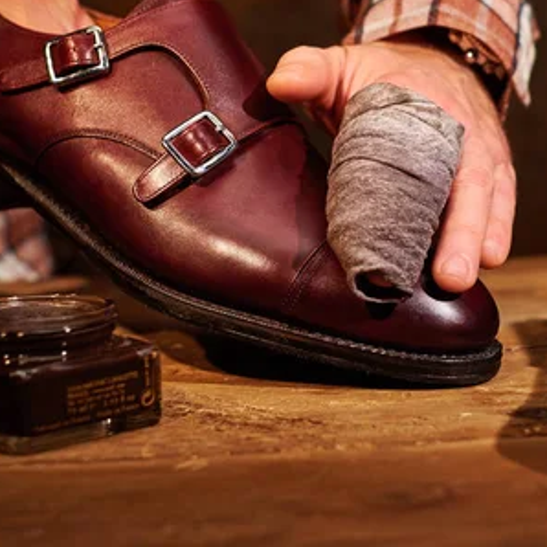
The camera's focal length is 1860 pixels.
Set the gripper width for the gray polishing rag near column 390, row 188: how wide is it? I need it in metres. Roughly is fine.
0.05 meters or so.
is the silver shoe buckle near column 213, row 156 over 0.04 meters wide
Answer yes or no.
No.
Now find how far the gray polishing rag near column 390, row 188 is from the burgundy leather shoe near column 184, row 182. I need it in metres. Roughly is fine.
About 0.10 meters, straight-line.
Work out how long the gray polishing rag near column 390, row 188 is. I need it in metres. Roughly is fine.
Somewhere around 0.09 meters.
Tell me the distance from the camera to the burgundy leather shoe near column 184, row 182. I need it in metres. Roughly is fine.
That's 0.80 meters.
What is the Euclidean distance between the silver shoe buckle near column 213, row 156 and the glass jar of shoe polish near column 41, row 375? I need it in metres. Roughly is fine.
My estimate is 0.16 meters.
